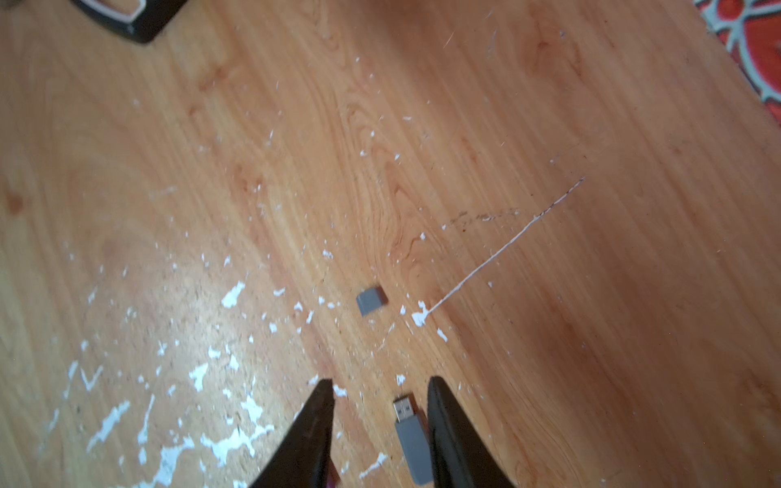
### how far left-right is the metal connector seen at x=402, y=405 relative to the hand
Report lengths in mm.
Something like 13 millimetres to the right.

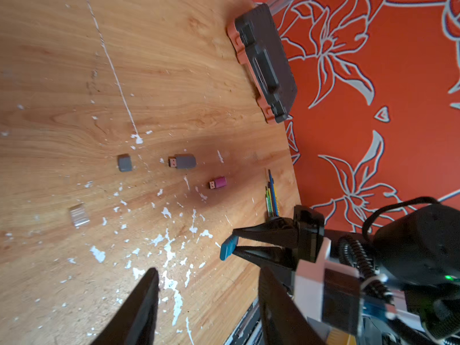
### how far left-right is the plain grey block seen at x=124, y=158 relative to the hand
Report lengths in mm.
Something like 105 millimetres to the left.

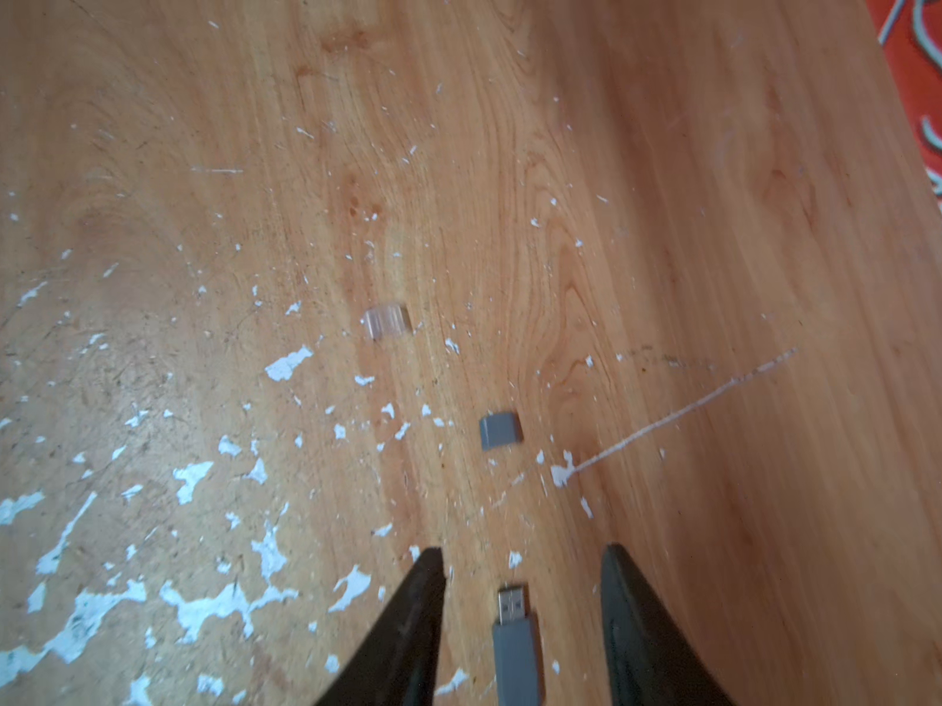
### how far left-right is the grey usb drive seen at x=514, y=636 relative to the hand
Report lengths in mm.
Something like 6 millimetres to the left.

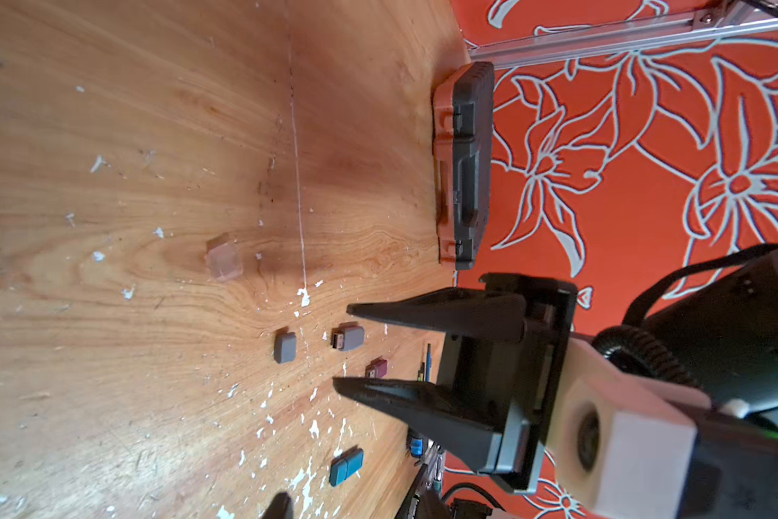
### how far left-right is the plain grey block seen at x=284, y=352 relative to the hand
Report lengths in mm.
Something like 46 millimetres to the left.

